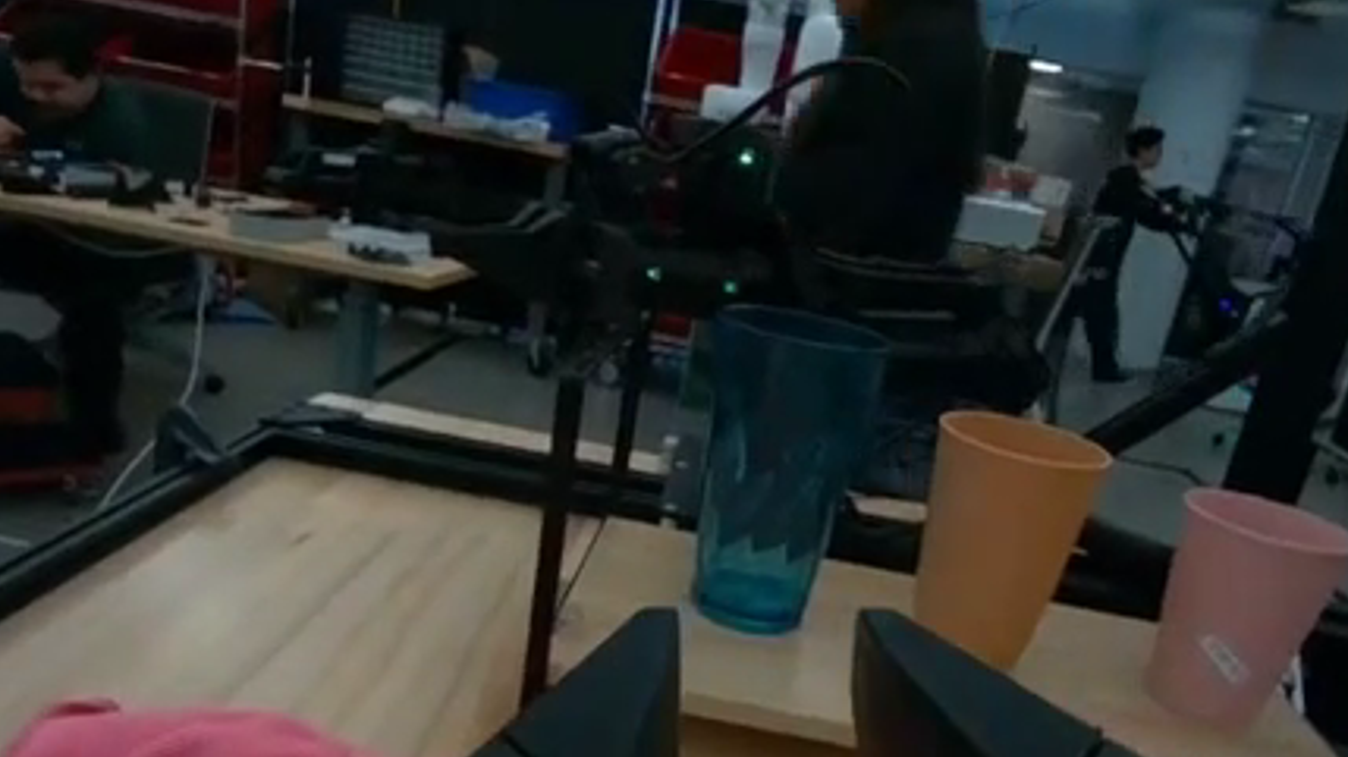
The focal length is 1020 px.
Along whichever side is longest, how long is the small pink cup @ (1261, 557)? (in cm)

approximately 12.2 cm

